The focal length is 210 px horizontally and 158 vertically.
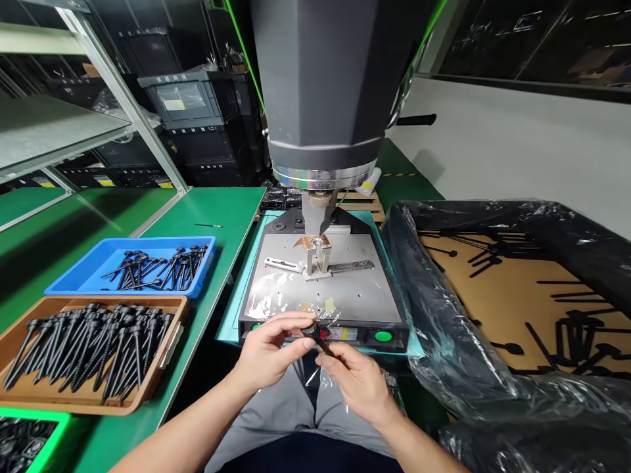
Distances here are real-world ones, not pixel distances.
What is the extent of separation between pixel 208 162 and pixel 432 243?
56.16 inches

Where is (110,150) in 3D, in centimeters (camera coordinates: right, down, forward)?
(-128.0, -71.6, 110.3)

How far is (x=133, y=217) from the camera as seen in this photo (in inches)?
39.01

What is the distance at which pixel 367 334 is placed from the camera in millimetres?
503

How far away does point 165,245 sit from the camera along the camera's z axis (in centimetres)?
61.5

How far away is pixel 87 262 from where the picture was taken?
0.516 meters

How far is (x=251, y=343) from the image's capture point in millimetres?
261

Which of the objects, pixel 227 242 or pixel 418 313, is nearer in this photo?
pixel 418 313

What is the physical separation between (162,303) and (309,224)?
0.461 metres

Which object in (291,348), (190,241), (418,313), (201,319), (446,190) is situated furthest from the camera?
(446,190)

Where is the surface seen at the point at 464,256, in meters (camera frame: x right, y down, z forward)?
(0.466, 0.084, 0.740)

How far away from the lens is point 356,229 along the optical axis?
74.9 cm

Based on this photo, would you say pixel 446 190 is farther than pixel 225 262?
Yes

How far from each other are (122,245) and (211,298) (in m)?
0.430

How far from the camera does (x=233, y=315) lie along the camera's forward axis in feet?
1.814

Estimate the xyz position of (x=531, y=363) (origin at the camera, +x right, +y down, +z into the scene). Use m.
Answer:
(0.438, 0.349, 0.497)

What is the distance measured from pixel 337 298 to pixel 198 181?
1.429 meters

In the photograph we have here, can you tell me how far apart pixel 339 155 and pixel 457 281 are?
0.646 metres

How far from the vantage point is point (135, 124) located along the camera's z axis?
2.164 feet

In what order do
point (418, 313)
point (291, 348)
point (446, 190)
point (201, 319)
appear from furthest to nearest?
1. point (446, 190)
2. point (418, 313)
3. point (201, 319)
4. point (291, 348)

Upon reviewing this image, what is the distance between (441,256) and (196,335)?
0.764 m

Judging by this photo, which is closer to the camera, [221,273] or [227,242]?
[221,273]

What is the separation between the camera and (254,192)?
925mm
